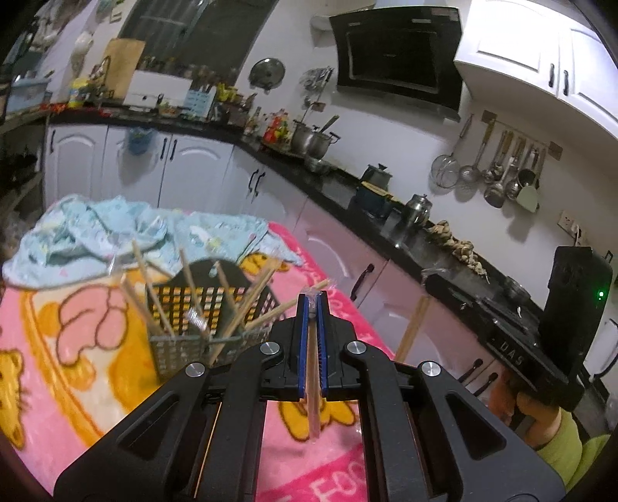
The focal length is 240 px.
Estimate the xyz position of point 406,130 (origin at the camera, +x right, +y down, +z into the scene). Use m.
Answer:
(0.529, -0.623, 1.105)

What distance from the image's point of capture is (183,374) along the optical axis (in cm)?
6.2

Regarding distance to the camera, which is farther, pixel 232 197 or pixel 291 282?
pixel 232 197

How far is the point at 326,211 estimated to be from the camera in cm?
77.8

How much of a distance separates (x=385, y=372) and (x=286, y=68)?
2249mm

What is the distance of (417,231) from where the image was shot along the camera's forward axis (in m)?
0.878

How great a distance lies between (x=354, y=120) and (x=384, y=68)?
1.402 feet

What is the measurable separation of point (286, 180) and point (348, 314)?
0.622 m

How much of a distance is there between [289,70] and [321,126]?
71.1 centimetres

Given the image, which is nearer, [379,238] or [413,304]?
[413,304]

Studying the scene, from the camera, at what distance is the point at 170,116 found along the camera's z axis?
124.4 centimetres

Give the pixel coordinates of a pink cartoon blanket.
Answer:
(77,386)

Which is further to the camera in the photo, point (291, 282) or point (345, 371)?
point (291, 282)

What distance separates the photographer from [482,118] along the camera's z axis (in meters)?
0.778

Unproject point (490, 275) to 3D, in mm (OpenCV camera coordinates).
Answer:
(769, 125, 786)

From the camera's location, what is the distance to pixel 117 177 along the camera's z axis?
1003 mm

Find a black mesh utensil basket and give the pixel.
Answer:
[185, 328]

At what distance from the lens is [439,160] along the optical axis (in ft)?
3.100

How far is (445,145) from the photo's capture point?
948mm

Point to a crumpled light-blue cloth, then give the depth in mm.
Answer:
(115, 231), 376 mm
